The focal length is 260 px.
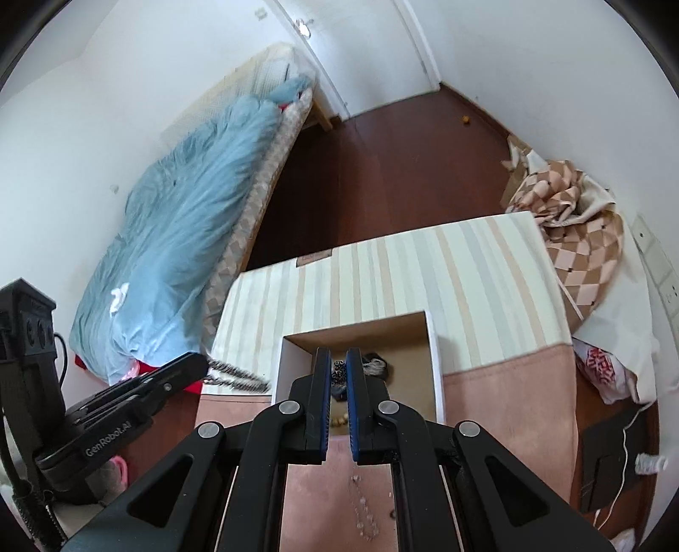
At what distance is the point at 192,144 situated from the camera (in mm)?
1463

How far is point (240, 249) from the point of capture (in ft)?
2.268

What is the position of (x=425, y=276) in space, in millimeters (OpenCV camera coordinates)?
(123, -17, 350)

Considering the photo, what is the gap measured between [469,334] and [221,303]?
0.554m

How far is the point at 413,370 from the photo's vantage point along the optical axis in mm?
290

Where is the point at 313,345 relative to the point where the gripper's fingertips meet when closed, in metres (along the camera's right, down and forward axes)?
(-0.031, 0.036, 0.198)

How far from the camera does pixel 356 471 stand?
0.252 m

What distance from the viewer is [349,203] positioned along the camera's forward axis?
1281mm

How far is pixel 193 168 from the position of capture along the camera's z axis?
1.315m

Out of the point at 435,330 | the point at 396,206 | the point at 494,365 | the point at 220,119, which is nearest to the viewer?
the point at 494,365

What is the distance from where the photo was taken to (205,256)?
0.563 m

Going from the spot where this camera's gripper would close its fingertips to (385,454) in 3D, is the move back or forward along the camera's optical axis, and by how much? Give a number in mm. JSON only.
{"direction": "back", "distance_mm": 67}

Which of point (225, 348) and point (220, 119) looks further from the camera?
point (220, 119)

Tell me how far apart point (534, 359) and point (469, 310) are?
105mm

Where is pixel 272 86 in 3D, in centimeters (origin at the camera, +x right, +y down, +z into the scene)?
(-51.3, -159.7, 157.2)

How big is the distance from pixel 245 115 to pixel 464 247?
4.495 feet

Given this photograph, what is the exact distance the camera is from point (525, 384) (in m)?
0.219

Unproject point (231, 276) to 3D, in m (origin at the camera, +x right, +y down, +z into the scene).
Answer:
(-0.278, -0.033, 0.649)

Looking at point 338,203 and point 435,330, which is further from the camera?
point 338,203

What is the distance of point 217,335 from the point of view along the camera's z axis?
486 mm

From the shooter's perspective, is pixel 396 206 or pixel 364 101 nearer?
pixel 396 206

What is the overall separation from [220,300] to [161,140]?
2544 mm

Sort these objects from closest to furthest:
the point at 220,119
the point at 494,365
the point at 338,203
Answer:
the point at 494,365, the point at 338,203, the point at 220,119

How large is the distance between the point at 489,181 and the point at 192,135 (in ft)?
6.277

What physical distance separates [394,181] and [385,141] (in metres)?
0.483

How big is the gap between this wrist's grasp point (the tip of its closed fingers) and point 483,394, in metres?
0.208

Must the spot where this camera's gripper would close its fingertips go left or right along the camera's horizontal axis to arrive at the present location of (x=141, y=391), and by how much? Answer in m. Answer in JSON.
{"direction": "left", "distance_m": 0.117}
